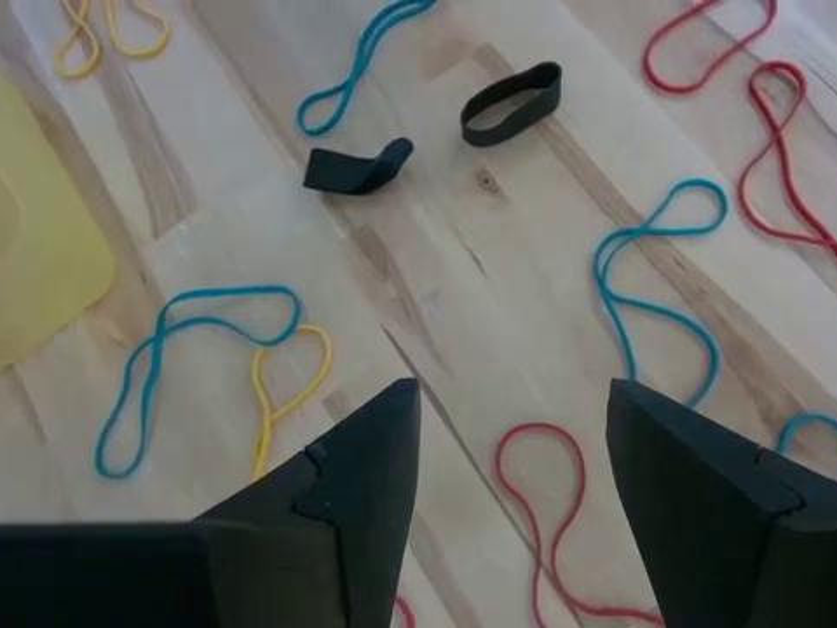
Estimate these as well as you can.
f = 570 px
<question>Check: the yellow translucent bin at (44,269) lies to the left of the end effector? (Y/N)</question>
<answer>Y</answer>
